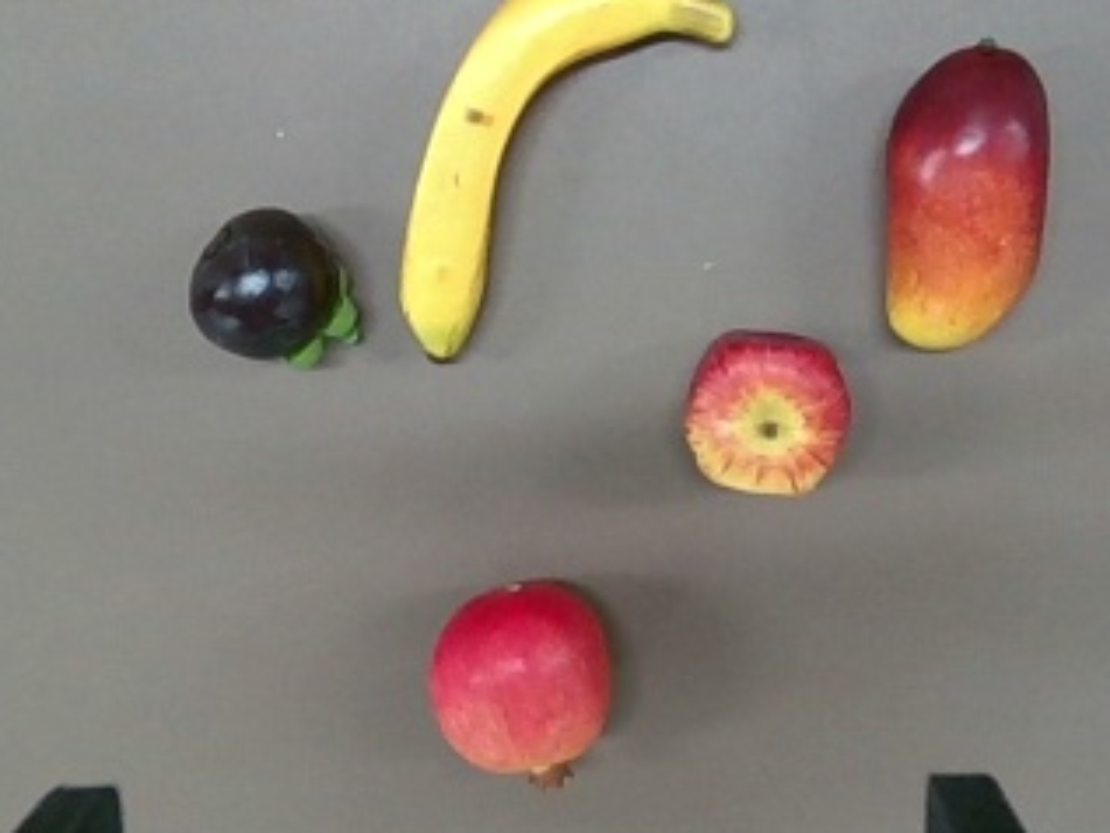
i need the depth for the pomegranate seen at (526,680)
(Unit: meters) around 0.545 m
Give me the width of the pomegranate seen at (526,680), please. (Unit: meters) around 0.077 m
